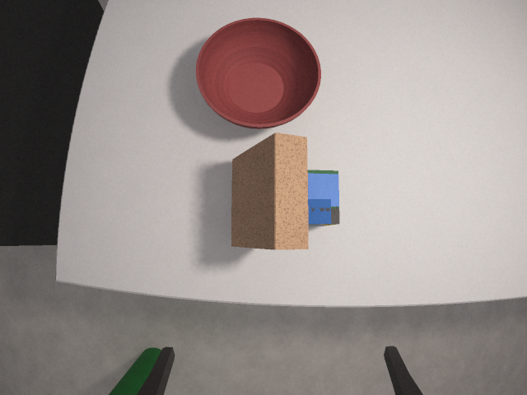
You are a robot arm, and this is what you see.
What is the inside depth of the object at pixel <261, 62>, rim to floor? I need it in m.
0.040
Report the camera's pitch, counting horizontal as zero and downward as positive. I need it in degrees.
82
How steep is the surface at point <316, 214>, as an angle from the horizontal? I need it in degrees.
0
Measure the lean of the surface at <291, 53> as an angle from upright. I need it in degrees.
34
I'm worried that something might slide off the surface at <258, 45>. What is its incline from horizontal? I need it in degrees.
49
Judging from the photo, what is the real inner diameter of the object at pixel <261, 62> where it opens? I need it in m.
0.104
